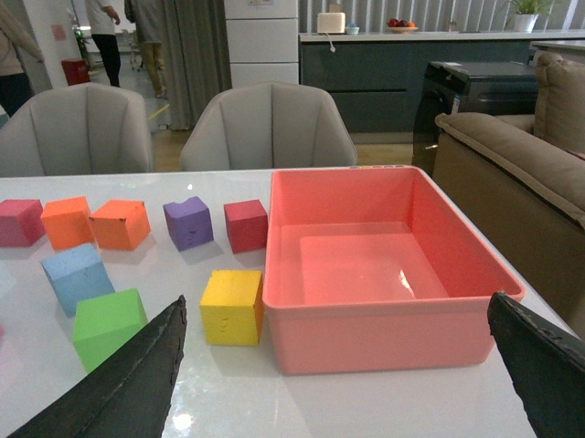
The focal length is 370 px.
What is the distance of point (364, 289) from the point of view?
49.4 centimetres

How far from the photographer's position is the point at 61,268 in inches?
17.17

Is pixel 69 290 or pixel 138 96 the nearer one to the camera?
pixel 69 290

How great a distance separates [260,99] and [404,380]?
874mm

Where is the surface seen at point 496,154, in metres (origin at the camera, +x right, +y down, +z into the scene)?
(0.725, -0.246, 1.287)

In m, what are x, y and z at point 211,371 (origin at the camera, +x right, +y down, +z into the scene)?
(-0.087, 0.158, 0.386)

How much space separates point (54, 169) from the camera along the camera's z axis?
1036mm

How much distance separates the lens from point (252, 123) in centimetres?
105.0

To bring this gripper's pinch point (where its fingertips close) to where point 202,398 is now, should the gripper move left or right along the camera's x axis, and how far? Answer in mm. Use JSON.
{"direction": "left", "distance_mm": 98}

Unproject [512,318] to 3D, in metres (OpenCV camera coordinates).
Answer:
(0.054, 0.023, 0.089)

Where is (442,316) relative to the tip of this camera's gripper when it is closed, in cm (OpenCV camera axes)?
(12.9, 6.3, 23.1)

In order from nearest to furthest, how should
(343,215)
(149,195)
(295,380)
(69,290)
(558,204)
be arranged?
(295,380), (69,290), (343,215), (149,195), (558,204)

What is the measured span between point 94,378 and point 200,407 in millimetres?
323

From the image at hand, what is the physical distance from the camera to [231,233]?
551 mm

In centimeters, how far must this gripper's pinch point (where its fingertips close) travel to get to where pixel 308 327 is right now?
24.1

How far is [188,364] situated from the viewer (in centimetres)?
39.5

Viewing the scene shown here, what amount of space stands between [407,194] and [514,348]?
21.75 inches

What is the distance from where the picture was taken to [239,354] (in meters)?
0.405

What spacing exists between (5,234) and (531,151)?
4.547ft

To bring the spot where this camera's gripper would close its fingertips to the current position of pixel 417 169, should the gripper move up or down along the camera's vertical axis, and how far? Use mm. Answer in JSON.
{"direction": "up", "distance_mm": 112}

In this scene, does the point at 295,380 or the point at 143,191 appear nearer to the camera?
the point at 295,380

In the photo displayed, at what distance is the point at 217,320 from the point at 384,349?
0.578ft

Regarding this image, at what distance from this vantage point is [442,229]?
49.8 cm

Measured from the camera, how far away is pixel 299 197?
2.012 feet

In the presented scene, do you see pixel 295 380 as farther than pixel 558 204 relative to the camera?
No

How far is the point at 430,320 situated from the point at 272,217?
0.227m

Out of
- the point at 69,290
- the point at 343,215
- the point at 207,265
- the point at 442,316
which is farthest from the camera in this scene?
the point at 343,215
